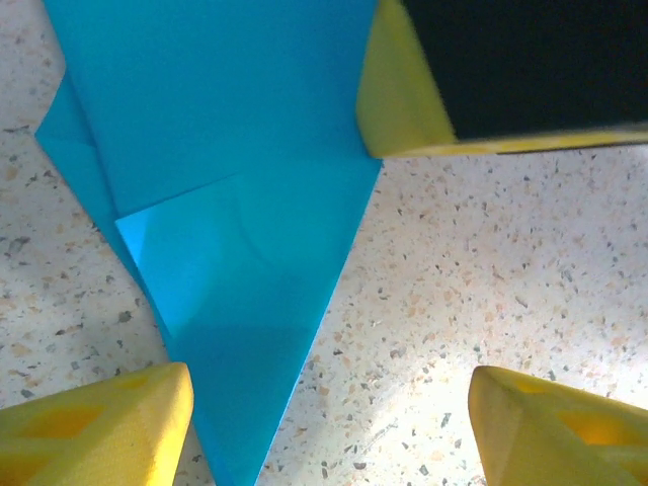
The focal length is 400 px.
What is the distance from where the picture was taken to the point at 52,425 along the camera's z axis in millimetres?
69

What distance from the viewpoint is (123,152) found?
0.124 meters

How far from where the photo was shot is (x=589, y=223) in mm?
171

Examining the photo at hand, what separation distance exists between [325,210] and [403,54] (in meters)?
0.065

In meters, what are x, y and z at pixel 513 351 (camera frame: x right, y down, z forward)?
(0.072, 0.041, 0.148)

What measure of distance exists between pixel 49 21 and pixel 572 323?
0.220m

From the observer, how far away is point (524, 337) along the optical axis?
15.1 centimetres

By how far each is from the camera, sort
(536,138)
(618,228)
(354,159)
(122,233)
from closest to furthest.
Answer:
(536,138), (122,233), (354,159), (618,228)

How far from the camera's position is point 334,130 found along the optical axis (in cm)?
14.0

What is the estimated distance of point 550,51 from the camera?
6.2 cm

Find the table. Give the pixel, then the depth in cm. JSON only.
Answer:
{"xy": [486, 264], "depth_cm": 15.3}

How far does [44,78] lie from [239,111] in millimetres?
62

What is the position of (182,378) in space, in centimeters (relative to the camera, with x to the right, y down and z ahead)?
(-3.2, 3.1, 8.9)

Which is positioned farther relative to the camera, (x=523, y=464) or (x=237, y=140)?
(x=237, y=140)

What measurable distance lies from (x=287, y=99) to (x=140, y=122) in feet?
0.162

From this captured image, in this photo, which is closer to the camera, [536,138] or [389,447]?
[536,138]

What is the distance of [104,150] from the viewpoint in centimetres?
12.3

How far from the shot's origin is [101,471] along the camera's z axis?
0.196 ft
